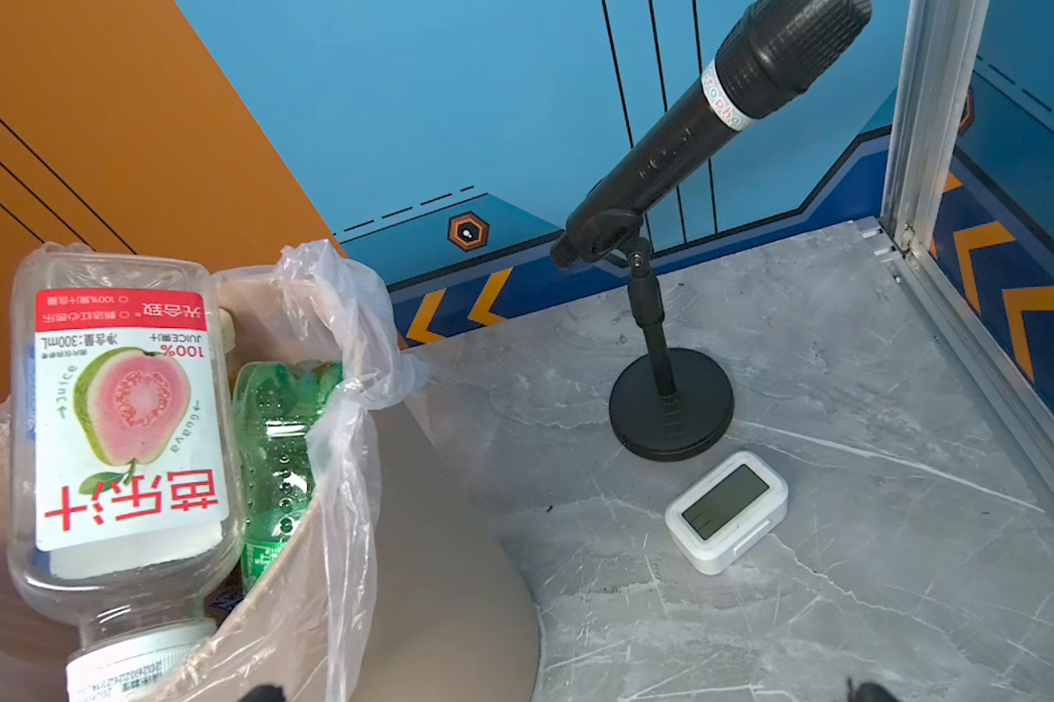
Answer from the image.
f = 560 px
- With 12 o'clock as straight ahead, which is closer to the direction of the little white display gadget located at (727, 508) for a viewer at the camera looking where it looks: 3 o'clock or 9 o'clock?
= 3 o'clock
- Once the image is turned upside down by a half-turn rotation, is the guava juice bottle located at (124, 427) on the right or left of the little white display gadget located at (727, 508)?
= right
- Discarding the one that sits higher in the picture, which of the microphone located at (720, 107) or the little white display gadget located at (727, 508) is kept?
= the little white display gadget
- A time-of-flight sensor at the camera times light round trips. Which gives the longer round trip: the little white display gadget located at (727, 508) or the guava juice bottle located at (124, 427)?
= the little white display gadget
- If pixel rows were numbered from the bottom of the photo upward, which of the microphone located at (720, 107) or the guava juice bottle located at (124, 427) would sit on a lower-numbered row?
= the guava juice bottle
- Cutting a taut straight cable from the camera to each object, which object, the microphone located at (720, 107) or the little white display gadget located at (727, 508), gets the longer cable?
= the little white display gadget
